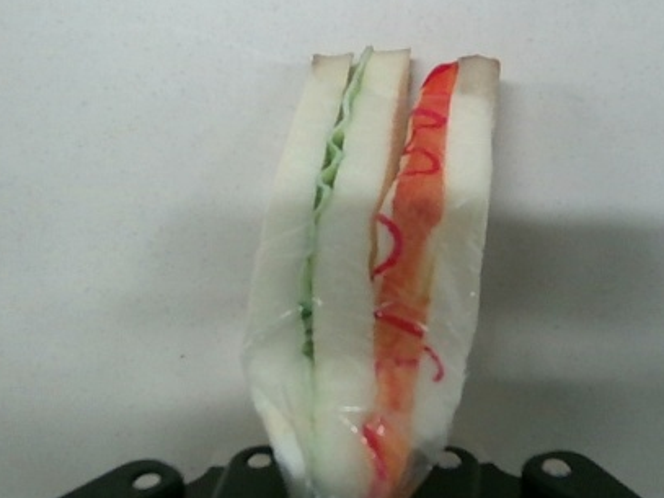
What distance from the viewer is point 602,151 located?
179mm

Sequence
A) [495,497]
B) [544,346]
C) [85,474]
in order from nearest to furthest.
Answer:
[495,497] < [544,346] < [85,474]

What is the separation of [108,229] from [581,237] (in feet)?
0.47

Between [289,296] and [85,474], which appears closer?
[289,296]

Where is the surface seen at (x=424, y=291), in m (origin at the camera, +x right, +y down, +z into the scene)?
(0.019, 0.008, 0.124)

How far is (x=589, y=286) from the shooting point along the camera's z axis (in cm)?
18.7

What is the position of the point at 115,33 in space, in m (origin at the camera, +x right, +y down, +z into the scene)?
(-0.062, -0.062, 0.185)

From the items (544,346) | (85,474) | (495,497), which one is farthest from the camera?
(85,474)

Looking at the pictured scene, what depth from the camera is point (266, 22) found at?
18.0 centimetres

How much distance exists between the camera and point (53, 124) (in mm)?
192

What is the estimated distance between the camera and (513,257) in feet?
0.61

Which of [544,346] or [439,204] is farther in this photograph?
[544,346]

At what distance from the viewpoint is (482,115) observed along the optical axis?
14.8 cm

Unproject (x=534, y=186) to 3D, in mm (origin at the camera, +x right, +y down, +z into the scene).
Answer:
(60, -18, 183)

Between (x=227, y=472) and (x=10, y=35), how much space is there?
142 mm

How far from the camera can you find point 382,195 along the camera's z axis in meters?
0.14

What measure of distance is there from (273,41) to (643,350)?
5.75 inches

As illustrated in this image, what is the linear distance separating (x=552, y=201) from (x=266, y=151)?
8.6cm

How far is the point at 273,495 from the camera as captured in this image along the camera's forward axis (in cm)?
11.4

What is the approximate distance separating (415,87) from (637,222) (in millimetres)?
78

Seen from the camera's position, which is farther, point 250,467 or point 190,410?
point 190,410

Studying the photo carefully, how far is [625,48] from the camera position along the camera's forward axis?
17.2cm

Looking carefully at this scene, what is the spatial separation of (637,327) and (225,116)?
0.14 metres
